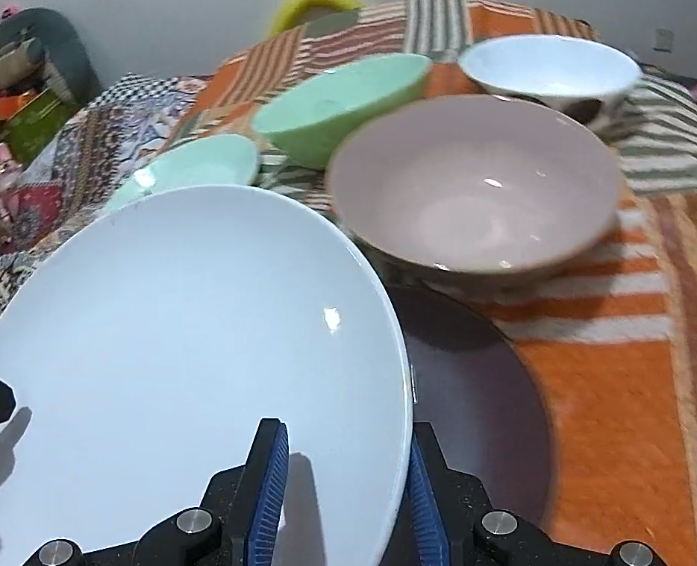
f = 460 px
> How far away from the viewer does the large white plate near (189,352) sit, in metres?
That's 0.155 metres.
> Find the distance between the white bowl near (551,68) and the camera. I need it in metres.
Roughly 0.347 metres.
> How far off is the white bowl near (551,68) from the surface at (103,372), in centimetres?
My estimate is 40.0 centimetres.
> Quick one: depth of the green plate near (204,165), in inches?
17.0 inches, roughly.
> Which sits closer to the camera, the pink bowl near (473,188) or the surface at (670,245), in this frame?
The surface at (670,245), I think.
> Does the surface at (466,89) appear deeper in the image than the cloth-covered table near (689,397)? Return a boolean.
true
